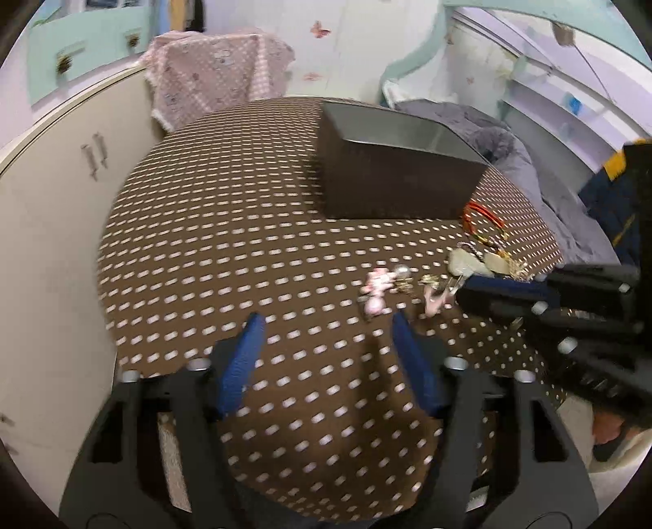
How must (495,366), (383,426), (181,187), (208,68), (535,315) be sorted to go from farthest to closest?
(208,68), (181,187), (495,366), (383,426), (535,315)

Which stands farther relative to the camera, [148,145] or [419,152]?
[148,145]

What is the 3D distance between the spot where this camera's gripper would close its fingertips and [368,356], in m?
0.03

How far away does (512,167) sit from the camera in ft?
2.48

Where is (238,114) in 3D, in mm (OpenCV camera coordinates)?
(-130, -202, 315)

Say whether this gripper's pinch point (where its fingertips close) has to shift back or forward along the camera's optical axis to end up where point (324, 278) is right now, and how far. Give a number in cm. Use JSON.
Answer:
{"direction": "forward", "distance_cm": 2.7}

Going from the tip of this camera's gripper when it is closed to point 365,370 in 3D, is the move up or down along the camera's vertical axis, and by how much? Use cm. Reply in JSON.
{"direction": "down", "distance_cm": 2.8}

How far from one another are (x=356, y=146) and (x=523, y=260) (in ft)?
0.70

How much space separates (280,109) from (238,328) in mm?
348

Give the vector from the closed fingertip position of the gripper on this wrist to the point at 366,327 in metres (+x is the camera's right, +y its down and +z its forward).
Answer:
(0.023, 0.008, 0.009)

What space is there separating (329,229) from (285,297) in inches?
2.59

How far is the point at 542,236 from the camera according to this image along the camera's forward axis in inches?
10.04

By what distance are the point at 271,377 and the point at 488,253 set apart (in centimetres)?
19.7

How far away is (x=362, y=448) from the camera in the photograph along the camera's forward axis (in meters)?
0.09

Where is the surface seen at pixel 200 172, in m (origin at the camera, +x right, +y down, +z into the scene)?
(-0.121, -0.076, 0.211)

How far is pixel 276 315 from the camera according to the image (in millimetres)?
136

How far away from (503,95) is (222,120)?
7.671 ft

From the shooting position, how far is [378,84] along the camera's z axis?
1449mm

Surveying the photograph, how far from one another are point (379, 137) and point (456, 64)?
6.186 feet

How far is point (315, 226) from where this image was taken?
18.6 cm

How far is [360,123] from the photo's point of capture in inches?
8.85

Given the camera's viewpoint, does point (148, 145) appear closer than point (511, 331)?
No

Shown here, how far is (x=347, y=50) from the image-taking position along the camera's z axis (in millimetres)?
1237

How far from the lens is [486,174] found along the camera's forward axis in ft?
1.10

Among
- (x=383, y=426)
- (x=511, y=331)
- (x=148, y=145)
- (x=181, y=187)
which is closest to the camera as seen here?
(x=383, y=426)

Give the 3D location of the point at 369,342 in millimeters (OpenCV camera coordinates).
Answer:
(24, 50, 134)
